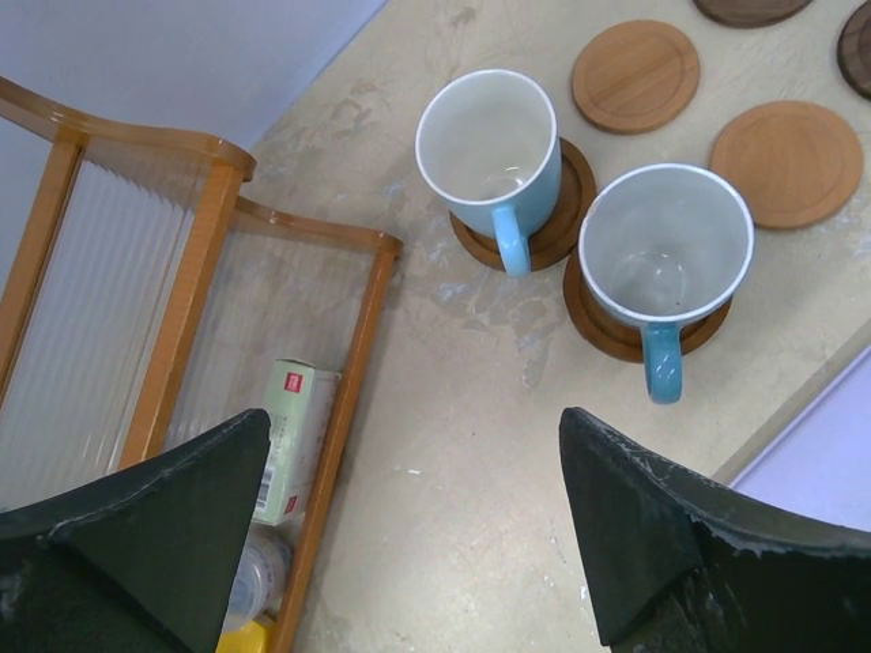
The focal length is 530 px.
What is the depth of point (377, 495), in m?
0.400
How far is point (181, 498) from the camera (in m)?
0.097
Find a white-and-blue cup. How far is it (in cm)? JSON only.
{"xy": [667, 234], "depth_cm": 33.1}
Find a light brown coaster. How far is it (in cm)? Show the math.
Location: (791, 155)
Edges: (749, 110), (834, 213)
Span in the image = √((834 - 749)² + (213 - 110)²) = 134 px
Actual span ≈ 9.0 cm
Distance = focal length · actual span / span in the image = 530 · 9.0 / 134 = 35.6 cm
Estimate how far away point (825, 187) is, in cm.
34.0
